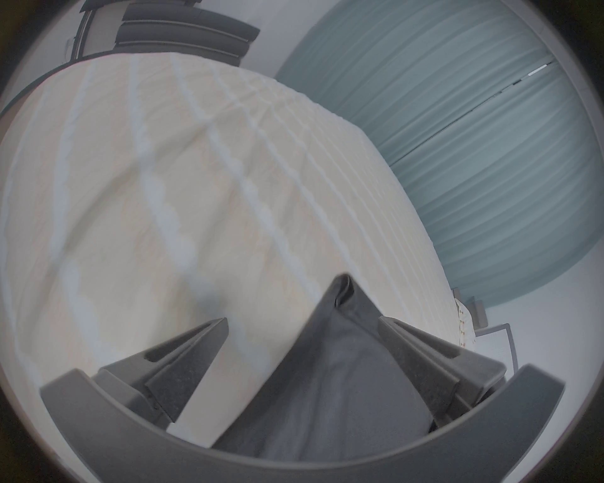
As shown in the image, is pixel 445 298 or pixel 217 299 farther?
pixel 445 298

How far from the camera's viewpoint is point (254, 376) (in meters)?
0.087

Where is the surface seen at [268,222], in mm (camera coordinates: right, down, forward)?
(-30, -17, 145)

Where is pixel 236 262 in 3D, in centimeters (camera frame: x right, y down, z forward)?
(-4.7, 1.5, 11.3)

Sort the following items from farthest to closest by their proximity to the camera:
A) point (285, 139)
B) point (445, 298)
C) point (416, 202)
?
point (416, 202) > point (445, 298) > point (285, 139)

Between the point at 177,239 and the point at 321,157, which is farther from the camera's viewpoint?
the point at 321,157

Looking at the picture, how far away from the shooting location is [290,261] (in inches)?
5.64

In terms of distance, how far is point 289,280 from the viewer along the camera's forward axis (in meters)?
0.135

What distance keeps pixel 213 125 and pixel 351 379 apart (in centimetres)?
30.7

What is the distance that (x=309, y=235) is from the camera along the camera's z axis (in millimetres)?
173

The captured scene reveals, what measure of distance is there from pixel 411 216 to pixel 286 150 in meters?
0.718

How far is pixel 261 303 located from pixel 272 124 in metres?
0.254

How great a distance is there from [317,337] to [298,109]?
18.26 inches

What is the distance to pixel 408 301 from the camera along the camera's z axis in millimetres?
278

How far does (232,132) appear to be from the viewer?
159mm

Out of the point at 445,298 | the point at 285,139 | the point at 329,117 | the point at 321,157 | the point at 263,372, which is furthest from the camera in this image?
the point at 445,298

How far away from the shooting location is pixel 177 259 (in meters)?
0.088

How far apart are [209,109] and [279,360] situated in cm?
27.1

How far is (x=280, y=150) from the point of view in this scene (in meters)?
0.204

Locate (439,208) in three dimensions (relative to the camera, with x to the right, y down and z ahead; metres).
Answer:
(1.099, -0.264, 1.046)

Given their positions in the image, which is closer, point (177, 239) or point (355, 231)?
point (177, 239)

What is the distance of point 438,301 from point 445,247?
95.2 cm

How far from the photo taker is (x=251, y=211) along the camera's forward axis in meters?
0.137
